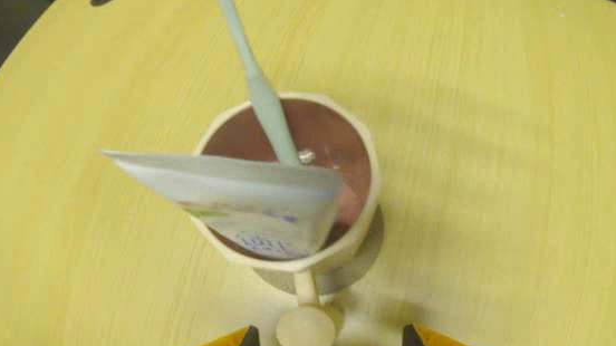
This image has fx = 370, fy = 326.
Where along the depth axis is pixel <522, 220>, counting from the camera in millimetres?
198 millimeters.
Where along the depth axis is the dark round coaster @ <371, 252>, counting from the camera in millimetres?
204 millimeters.
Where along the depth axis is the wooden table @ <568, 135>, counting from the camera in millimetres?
214 millimeters.
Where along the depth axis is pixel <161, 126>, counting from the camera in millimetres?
257 millimeters.
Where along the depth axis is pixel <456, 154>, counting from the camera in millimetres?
221 millimeters.
